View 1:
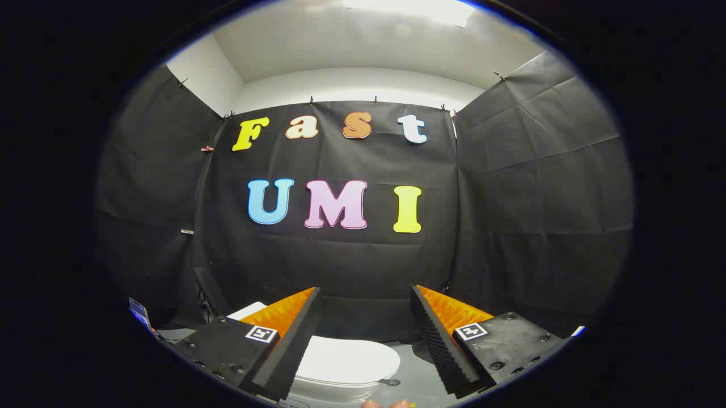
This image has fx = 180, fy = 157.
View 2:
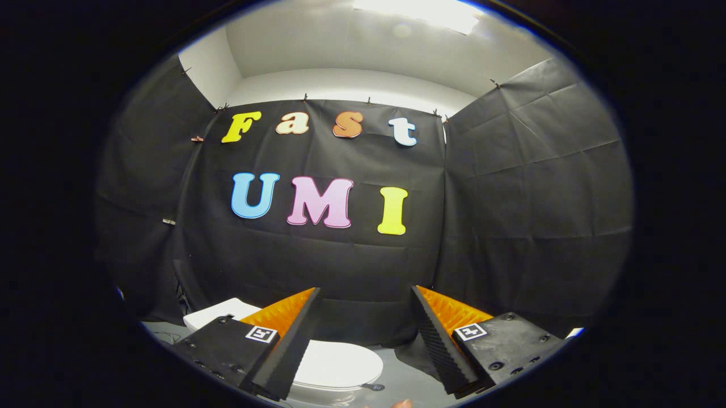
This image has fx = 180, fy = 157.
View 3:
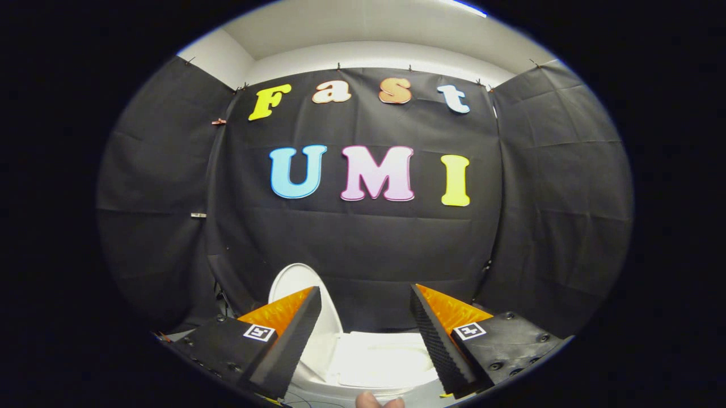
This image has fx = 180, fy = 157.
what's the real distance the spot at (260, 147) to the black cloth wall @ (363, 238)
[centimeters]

approx. 85.0 centimetres

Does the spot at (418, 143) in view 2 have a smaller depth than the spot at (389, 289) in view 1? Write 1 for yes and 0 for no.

0

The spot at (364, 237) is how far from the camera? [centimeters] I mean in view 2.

approx. 99.3 centimetres

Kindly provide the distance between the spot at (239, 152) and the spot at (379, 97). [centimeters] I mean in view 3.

approx. 94.3 centimetres

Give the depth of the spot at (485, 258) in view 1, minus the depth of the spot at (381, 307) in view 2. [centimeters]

-14.9 centimetres

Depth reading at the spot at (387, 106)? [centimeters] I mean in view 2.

approx. 117.2 centimetres

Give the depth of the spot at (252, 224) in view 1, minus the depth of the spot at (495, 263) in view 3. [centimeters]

13.0 centimetres

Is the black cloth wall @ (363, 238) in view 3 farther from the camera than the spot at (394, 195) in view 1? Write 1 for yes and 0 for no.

0

